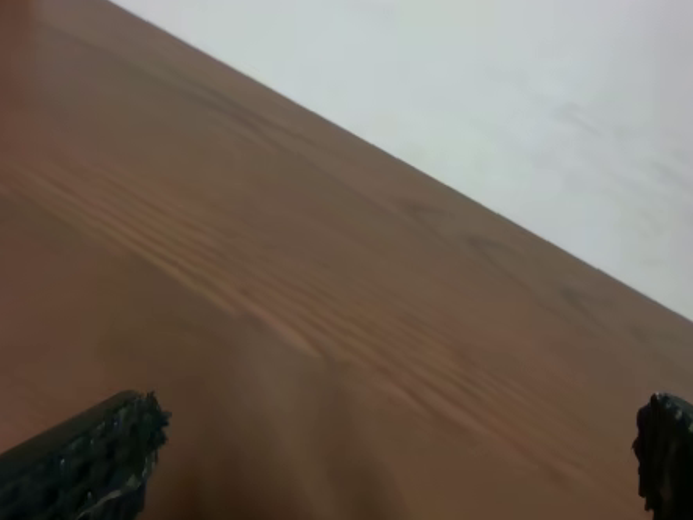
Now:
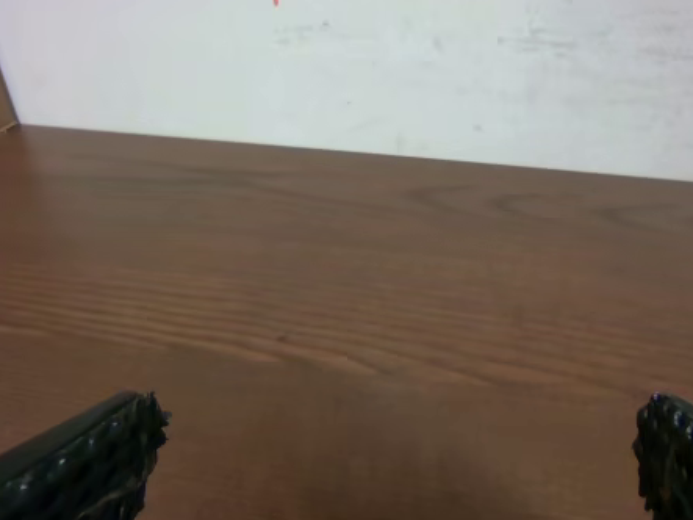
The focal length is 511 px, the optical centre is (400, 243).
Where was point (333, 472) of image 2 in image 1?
[260, 443]
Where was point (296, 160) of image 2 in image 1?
[305, 122]
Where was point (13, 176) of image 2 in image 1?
[11, 9]
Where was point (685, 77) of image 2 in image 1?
[678, 203]
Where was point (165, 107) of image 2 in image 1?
[196, 13]
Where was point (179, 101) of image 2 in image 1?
[213, 13]
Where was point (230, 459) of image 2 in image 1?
[161, 393]
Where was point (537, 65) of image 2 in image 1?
[560, 135]
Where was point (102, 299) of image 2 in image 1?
[73, 179]
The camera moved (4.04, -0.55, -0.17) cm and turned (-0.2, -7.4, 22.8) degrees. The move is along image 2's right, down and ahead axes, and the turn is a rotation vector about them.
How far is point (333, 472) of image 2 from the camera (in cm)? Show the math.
In image 1: (260, 443)
Lens distortion: small
With the camera's turn undone = (260, 443) rotated by (0.2, 7.4, -22.8) degrees = (413, 463)
Disparity in x = 413 - 333 = 80 px
Pixels from centre = 413 - 400 = 13 px
Depth = (focal length * move right - pixels from centre * move ahead) / disparity = (511 * 4.04 - 13 * (-0.17)) / 80 = (2064.44 - (-2.21)) / 80 = 2066.65 / 80 = 25.8 cm
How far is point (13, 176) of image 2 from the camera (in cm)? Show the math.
In image 1: (11, 9)
Lens distortion: small
With the camera's turn undone = (11, 9) rotated by (0.2, 7.4, -22.8) degrees = (52, 170)
Disparity in x = 52 - 13 = 39 px
Pixels from centre = 52 - 400 = -348 px
Depth = (focal length * move right - pixels from centre * move ahead) / disparity = (511 * 4.04 - (-348) * (-0.17)) / 39 = (2064.44 - 59.16) / 39 = 2005.28 / 39 = 51.4 cm
